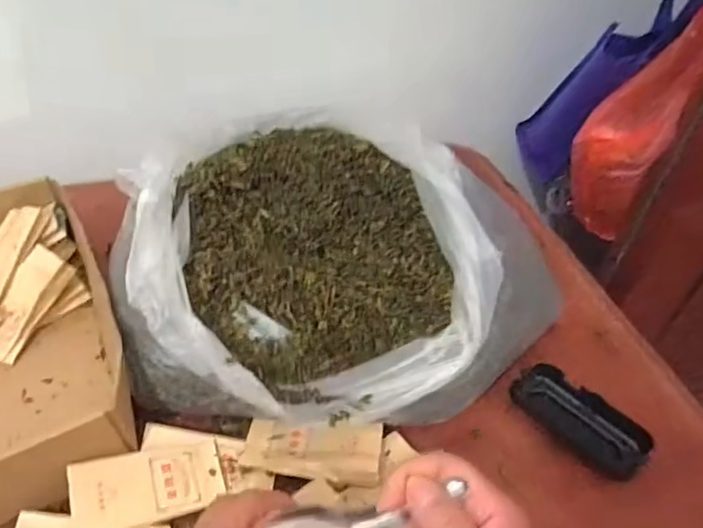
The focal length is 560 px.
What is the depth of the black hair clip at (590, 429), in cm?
47.4
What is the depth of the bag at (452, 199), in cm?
49.2
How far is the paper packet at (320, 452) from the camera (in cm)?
44.8
